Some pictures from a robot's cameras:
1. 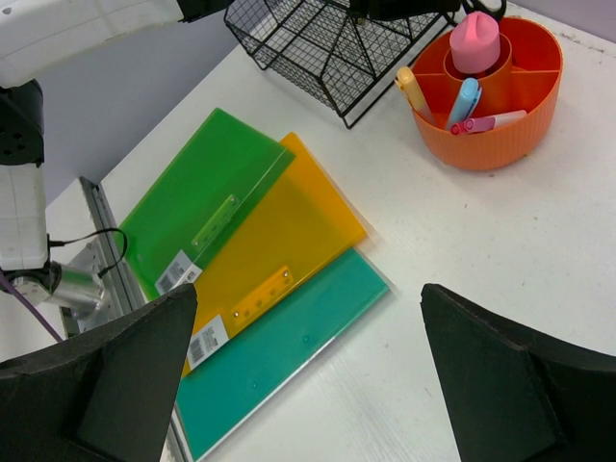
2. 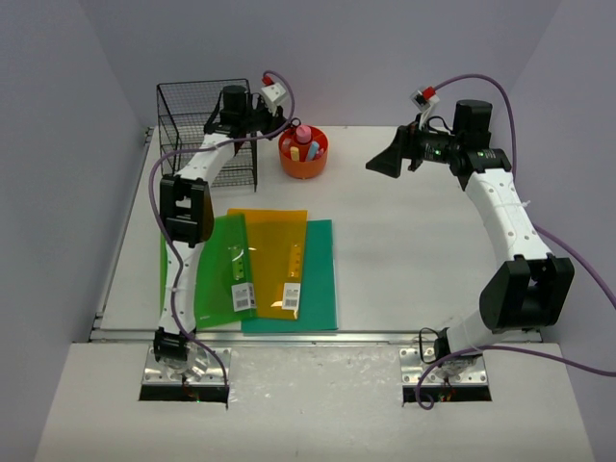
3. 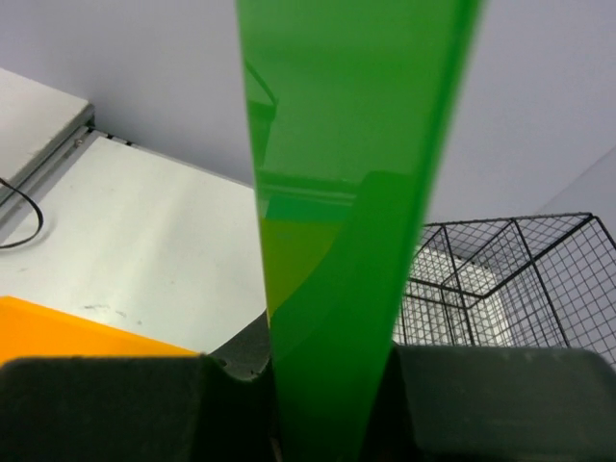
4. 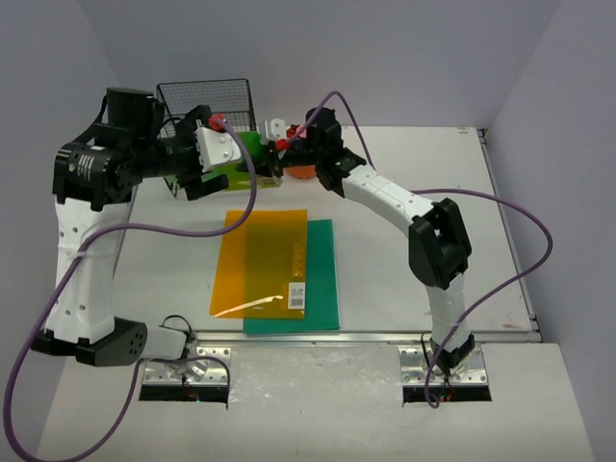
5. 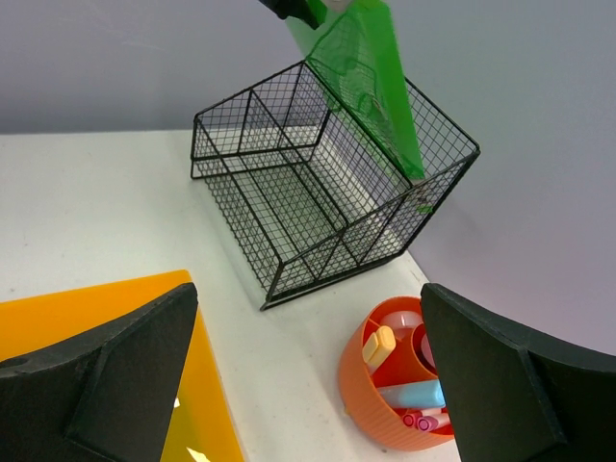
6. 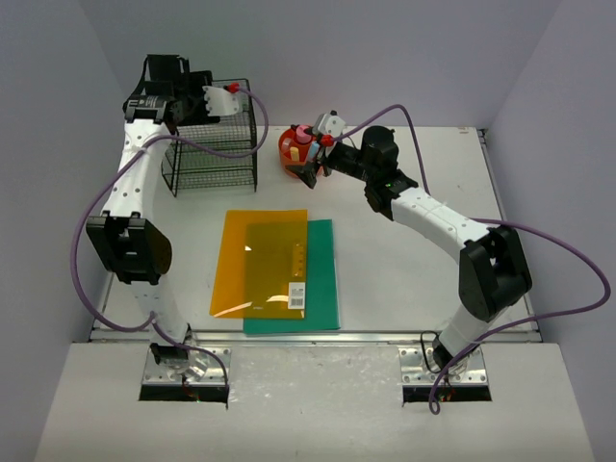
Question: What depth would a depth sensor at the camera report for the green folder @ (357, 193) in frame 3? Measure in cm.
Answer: 5.2 cm

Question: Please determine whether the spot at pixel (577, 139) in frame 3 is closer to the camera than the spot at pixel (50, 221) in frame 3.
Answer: no

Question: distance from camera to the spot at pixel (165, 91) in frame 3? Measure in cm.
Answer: 54.9 cm

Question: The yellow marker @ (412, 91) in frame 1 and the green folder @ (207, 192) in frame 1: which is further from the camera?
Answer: the green folder

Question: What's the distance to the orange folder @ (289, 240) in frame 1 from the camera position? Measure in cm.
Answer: 51.4 cm

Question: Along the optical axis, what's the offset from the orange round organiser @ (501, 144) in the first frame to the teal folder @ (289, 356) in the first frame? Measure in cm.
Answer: 7.0 cm

